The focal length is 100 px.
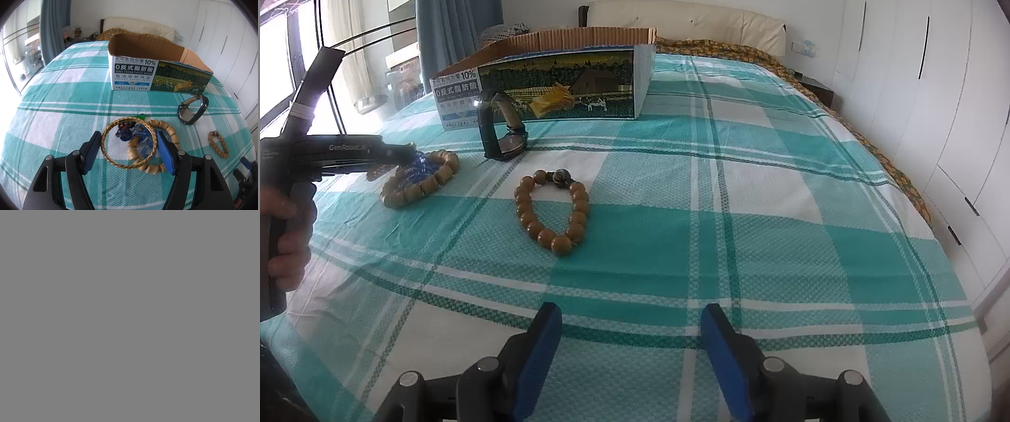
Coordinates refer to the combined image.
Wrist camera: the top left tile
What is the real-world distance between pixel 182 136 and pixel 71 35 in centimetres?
233.6

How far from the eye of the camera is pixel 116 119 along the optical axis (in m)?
0.17

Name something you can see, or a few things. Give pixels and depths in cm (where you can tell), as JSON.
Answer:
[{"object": "round-bead bracelet", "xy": [219, 145]}, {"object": "wooden barrel-bead bracelet", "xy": [171, 130]}, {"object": "blue glass bracelet", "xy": [127, 135]}, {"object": "dark wristwatch", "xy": [191, 110], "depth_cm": 20.4}, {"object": "gold bangle", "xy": [105, 155]}, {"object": "open cardboard box", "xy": [145, 64], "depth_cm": 17.4}]

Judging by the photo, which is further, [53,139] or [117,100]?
[117,100]

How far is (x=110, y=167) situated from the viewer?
0.379 ft

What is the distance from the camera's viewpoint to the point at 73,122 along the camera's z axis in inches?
6.01

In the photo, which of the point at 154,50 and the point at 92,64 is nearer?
the point at 92,64

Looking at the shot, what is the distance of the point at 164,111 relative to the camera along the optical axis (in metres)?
0.19

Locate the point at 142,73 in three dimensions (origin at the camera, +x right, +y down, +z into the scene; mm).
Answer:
(29, -66, 190)

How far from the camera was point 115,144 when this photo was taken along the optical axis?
14.0 centimetres

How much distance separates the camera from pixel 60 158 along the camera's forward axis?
64 millimetres

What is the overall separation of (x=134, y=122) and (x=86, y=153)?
0.09 meters

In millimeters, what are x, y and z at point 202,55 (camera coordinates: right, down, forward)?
(1812, -1259, 1677)

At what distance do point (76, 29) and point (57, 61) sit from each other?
2080mm

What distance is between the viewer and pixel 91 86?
21.8 cm

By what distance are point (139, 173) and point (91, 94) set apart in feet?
0.57

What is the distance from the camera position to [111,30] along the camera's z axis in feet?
5.10

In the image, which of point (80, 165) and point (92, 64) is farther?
point (92, 64)
